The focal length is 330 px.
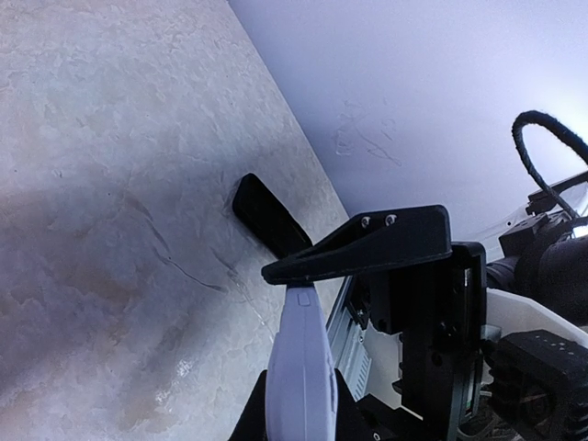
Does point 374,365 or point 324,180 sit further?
point 324,180

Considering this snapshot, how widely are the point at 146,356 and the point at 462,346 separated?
0.203 m

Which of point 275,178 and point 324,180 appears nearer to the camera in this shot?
point 275,178

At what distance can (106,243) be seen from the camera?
212 mm

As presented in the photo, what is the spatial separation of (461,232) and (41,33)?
846mm

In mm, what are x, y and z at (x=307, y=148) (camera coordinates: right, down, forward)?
(26, -152, 665)

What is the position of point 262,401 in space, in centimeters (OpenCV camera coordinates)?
(-0.8, 4.4, 7.2)

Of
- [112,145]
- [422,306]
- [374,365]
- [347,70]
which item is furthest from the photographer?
[347,70]

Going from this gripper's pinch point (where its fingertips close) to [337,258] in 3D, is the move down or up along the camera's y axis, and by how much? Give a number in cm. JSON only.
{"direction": "up", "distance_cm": 3.5}

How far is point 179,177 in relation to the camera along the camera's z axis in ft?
1.011

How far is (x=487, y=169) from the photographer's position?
0.647m

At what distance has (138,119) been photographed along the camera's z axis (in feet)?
0.928

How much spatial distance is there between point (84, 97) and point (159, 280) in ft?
0.573

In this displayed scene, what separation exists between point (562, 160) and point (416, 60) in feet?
1.377

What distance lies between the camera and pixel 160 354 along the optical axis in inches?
8.44

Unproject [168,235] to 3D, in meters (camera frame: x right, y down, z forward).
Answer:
(-0.110, 0.012, 0.269)

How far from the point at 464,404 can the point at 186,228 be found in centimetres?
26.1

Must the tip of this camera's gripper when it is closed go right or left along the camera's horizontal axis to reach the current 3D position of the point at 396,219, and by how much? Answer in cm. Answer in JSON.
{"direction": "right", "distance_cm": 4.3}

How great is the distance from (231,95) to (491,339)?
0.465 metres

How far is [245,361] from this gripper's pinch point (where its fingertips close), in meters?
0.213

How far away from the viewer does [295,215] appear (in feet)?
1.625

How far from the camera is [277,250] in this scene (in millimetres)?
403

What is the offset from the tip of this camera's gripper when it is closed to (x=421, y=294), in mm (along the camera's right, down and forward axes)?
(65, -12, 65)

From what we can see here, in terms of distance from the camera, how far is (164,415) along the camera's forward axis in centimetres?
19.2

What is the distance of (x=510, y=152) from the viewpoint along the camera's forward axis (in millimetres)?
613

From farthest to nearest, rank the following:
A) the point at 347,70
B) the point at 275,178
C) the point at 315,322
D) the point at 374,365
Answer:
the point at 347,70 > the point at 374,365 > the point at 275,178 > the point at 315,322

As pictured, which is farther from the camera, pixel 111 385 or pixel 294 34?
pixel 294 34
